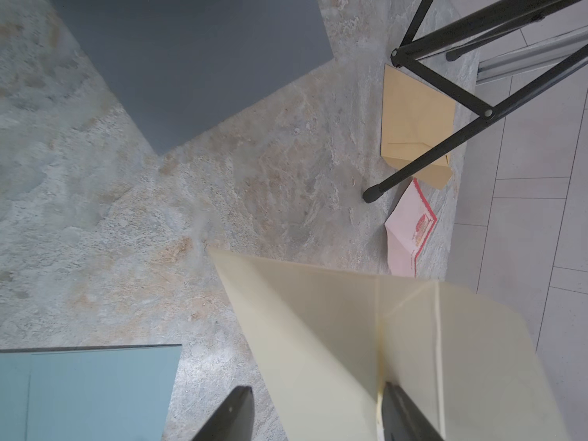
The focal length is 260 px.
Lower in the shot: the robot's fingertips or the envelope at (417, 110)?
the robot's fingertips
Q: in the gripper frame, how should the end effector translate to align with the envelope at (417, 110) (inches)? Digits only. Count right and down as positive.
[6.1, -3.2]
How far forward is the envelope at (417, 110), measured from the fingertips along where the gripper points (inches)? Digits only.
15.6
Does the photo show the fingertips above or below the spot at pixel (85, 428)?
above
